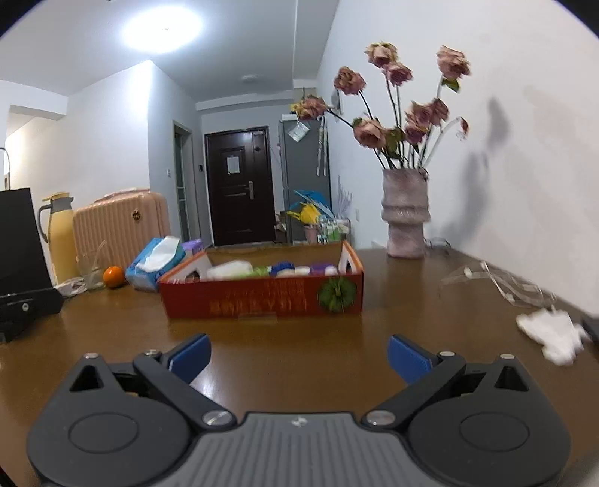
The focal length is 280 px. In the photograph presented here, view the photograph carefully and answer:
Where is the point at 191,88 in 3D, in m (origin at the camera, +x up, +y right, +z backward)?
(2.776, -1.660, -3.341)

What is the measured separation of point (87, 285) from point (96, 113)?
3086 millimetres

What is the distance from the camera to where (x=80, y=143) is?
90.09 inches

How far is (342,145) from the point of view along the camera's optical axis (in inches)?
91.99

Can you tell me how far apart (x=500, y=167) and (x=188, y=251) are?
0.829m

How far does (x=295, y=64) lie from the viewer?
2789 millimetres

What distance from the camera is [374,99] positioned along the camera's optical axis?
1.324 metres

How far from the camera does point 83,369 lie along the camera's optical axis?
0.063 m

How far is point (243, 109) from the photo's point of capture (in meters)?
4.309

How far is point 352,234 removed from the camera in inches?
88.34

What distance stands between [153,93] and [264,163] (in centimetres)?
250.9

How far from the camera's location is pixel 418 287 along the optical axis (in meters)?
0.508

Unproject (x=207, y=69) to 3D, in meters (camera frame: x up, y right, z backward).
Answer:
(2.672, -1.232, -2.833)

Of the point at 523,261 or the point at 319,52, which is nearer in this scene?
the point at 523,261

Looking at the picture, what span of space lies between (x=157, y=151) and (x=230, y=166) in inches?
79.31

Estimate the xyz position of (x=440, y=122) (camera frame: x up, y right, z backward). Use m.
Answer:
(0.365, 0.344, -0.552)

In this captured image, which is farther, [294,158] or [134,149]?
[294,158]

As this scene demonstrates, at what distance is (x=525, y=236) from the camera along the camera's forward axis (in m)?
0.468

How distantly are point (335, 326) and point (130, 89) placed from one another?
135.73 inches

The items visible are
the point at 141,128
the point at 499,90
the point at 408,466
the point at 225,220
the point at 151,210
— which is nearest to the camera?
the point at 408,466

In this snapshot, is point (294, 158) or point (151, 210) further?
point (294, 158)

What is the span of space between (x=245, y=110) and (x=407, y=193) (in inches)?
185.24

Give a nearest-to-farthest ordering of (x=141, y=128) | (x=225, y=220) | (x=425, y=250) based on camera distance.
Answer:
(x=425, y=250) < (x=141, y=128) < (x=225, y=220)
